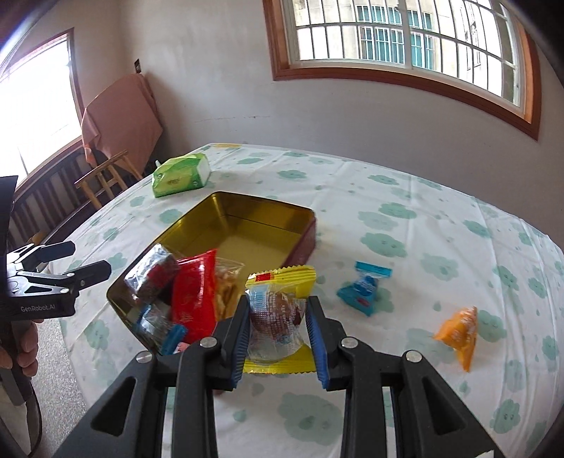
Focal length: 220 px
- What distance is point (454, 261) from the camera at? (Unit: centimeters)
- 23.5 centimeters
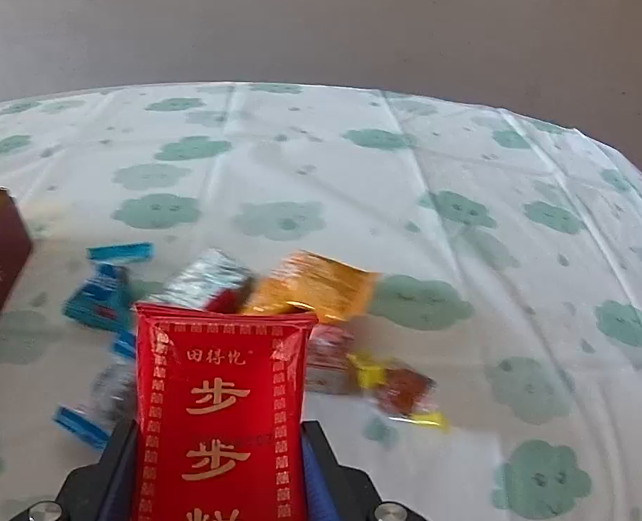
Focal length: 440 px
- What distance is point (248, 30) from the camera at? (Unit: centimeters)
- 102.5 centimeters
